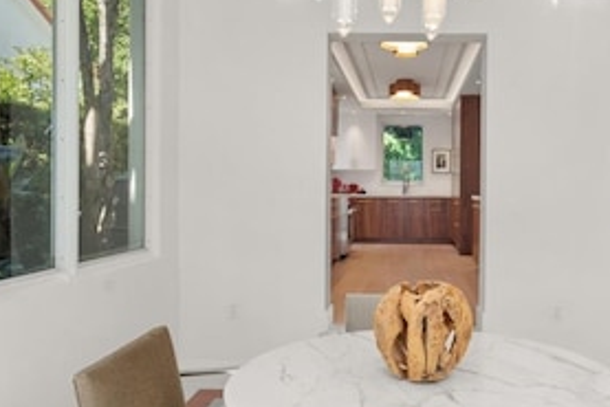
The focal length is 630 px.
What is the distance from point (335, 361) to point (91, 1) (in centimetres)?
243

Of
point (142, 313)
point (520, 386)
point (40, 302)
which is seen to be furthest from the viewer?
point (142, 313)

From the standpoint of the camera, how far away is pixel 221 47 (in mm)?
4401

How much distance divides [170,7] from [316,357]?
3034 mm

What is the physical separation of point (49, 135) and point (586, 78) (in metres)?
3.26

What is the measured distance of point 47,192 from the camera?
9.99ft

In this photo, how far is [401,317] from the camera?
1648mm

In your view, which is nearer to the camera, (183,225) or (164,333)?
(164,333)

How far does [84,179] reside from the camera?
3348 millimetres

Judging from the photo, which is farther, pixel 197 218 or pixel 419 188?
pixel 419 188

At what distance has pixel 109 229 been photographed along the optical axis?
3672 mm

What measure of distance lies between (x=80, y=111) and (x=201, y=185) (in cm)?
129

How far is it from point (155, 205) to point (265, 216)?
71cm

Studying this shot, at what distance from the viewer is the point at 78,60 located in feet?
10.5

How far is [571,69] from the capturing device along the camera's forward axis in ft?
13.3

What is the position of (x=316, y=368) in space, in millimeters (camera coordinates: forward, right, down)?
(1865, 45, 487)

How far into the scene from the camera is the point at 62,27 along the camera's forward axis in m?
3.08

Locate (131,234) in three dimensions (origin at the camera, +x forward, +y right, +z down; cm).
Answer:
(399, -101, 19)

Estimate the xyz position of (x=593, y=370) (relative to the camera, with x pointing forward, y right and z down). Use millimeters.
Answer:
(1753, 860, 497)

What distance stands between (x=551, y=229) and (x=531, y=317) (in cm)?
62

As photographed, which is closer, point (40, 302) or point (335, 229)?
point (40, 302)

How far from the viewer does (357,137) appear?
11808 mm

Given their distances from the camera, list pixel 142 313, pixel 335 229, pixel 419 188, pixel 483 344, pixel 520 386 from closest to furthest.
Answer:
pixel 520 386, pixel 483 344, pixel 142 313, pixel 335 229, pixel 419 188
